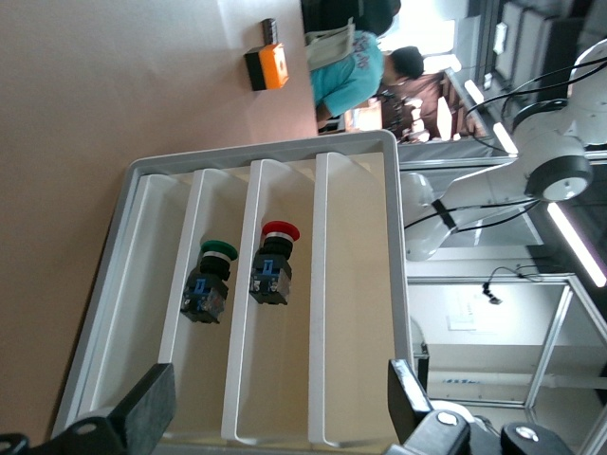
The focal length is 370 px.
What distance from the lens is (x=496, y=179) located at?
85.6 cm

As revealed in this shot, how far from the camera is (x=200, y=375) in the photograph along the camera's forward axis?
335 millimetres

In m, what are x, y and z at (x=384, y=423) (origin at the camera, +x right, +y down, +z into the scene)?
(0.057, 0.140, 0.267)

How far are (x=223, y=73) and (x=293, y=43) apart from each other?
0.644 m

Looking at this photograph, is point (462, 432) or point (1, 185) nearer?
point (462, 432)

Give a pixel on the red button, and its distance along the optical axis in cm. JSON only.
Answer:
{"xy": [271, 261], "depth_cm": 33.8}

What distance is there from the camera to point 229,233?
0.412 metres

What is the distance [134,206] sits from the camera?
383mm

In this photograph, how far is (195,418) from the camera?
30.9 cm

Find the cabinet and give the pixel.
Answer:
[351, 285]

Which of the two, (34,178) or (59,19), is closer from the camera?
(34,178)

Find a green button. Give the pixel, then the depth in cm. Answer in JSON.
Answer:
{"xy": [207, 282], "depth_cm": 34.3}

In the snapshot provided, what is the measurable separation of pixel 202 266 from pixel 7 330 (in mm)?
154

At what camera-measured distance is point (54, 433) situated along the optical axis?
11.81 inches

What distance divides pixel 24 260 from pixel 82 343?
0.090 meters

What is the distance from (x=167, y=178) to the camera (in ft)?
1.329

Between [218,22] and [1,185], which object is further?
[218,22]

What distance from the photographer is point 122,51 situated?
0.399 m

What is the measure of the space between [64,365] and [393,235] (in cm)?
30.3

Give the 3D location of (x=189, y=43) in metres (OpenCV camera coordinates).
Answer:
(-0.173, -0.279, 0.539)
